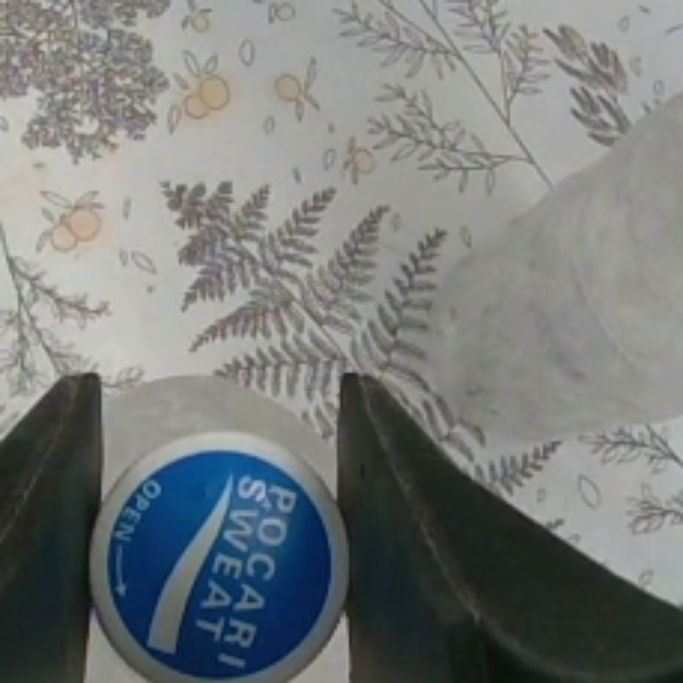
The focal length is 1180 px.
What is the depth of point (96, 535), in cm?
12.3
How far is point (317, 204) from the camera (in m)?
0.370
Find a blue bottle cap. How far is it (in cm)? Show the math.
Location: (216, 562)
Endpoints: (90, 566), (347, 566)
Apparent span = 347 - 90 = 257 px
True span ≈ 2.7 cm
Distance from the camera = focal length × true span / apparent span = 1180 × 2.7 / 257 = 12.4 cm
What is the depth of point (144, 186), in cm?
36.5
